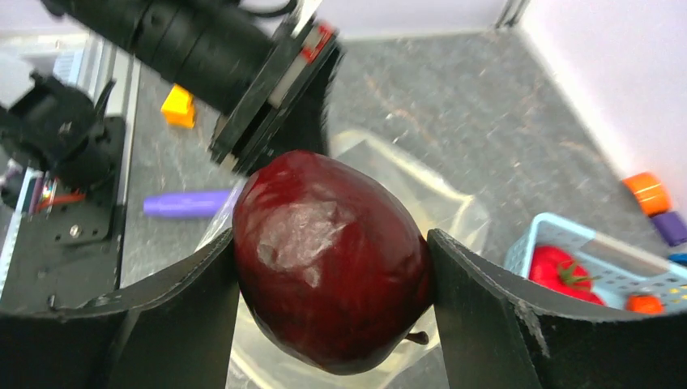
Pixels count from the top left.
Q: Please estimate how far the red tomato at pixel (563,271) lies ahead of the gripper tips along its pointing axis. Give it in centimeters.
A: ~9.1 cm
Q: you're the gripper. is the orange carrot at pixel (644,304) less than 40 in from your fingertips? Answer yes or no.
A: yes
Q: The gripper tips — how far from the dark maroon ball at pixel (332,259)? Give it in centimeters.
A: ~4.2 cm
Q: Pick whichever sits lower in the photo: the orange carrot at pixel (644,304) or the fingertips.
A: the orange carrot at pixel (644,304)
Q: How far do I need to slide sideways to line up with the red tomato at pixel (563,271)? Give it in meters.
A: 0.240 m right
